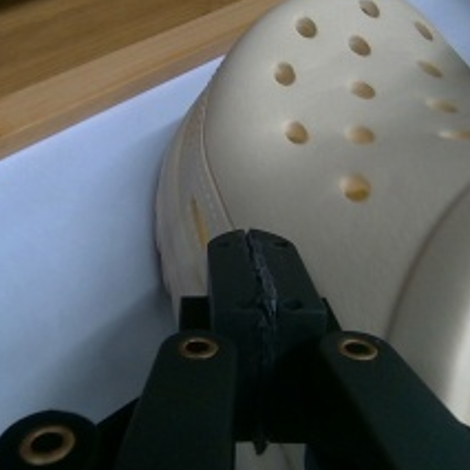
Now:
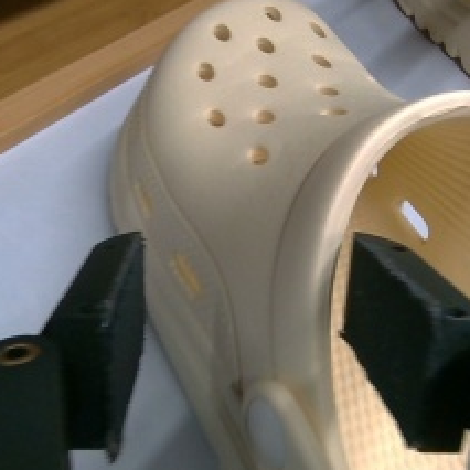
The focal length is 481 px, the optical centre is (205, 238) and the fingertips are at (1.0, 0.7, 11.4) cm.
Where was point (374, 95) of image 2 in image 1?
out of view
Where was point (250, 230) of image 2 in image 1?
[347, 294]
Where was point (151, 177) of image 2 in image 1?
[209, 200]
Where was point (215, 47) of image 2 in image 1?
[297, 44]
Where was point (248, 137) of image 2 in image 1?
[339, 161]
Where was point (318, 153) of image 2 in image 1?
[452, 192]
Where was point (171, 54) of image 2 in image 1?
[243, 48]
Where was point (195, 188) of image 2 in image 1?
[266, 222]
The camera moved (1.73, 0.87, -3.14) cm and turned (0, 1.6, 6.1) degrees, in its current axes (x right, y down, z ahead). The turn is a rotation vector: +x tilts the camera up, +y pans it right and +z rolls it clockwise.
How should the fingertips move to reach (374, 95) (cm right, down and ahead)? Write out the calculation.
Same point in image 1: out of view, so can't triangulate
Estimated depth ~ 15.6 cm
Right of the camera = (x - centre x) * depth / focal length = (374 - 205) * 15.6 / 481 = 5.5 cm
Down from the camera = (y - centre y) * depth / focal length = (95 - 238) * 15.6 / 481 = -4.6 cm
Offset = (right, down, depth) - fingertips = (5.5, -4.6, 15.6) - (1.0, 0.7, 11.4) = (4.5, -5.3, 4.2) cm
Would the fingertips close on that exact spot? no
